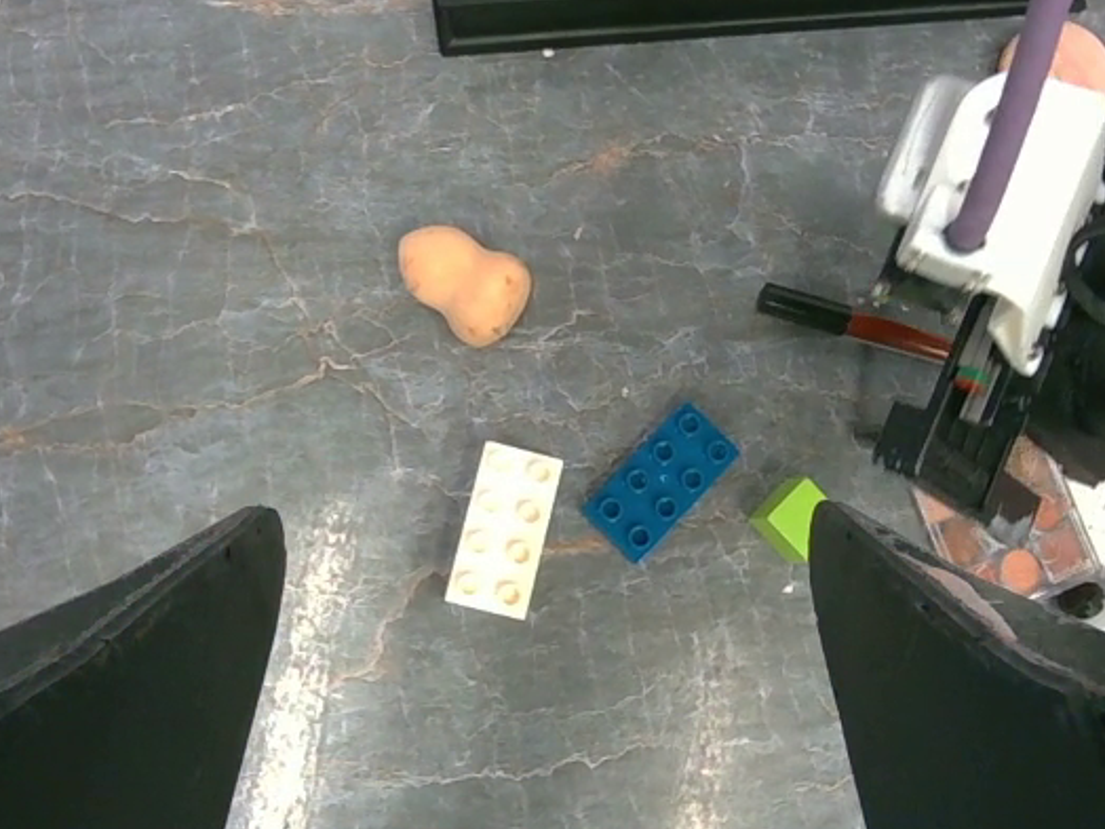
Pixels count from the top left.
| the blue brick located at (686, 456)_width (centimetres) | 3.3 |
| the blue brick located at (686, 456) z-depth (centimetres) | 37.4 |
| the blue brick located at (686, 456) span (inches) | 2.5 |
